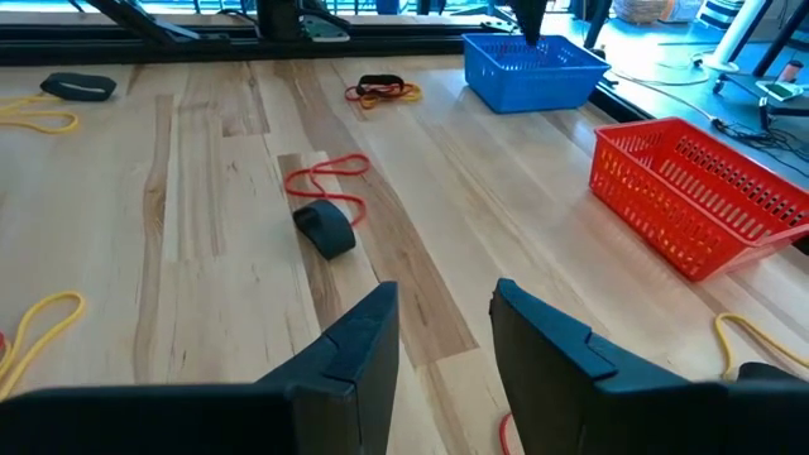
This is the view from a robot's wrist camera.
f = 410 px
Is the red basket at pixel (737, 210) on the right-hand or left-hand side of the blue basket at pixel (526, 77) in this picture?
Right
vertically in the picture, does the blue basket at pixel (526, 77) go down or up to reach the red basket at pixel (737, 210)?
Down
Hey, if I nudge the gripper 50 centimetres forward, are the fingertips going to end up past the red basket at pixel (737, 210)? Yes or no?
Yes
